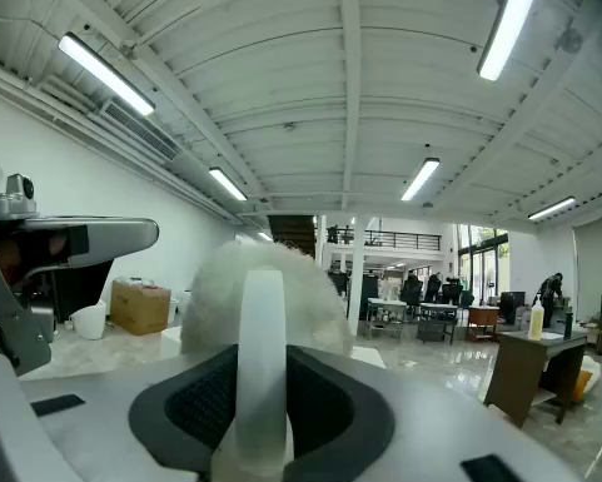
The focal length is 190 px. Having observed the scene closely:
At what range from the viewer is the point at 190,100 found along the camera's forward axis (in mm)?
1664

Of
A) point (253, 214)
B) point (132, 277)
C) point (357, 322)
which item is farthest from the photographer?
point (253, 214)

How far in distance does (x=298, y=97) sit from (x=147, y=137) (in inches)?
83.60

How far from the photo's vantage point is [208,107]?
6.093 ft

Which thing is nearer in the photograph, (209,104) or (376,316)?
(209,104)

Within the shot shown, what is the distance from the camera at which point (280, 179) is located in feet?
12.182

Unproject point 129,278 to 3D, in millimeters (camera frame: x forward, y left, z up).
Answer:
(2344, 2838, -605)

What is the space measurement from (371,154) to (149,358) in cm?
392.6

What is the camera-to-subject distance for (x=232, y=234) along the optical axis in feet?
18.797

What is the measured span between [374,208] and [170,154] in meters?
4.252

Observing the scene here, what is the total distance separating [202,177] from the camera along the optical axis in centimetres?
353.6

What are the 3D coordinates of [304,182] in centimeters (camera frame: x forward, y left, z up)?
(375.7, -9.2, 117.3)

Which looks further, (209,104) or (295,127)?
(295,127)

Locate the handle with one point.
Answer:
(260, 342)

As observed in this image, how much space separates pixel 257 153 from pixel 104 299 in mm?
3450

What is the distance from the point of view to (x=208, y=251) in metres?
4.570

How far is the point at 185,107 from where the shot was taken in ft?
5.380

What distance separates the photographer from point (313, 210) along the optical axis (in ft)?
14.829
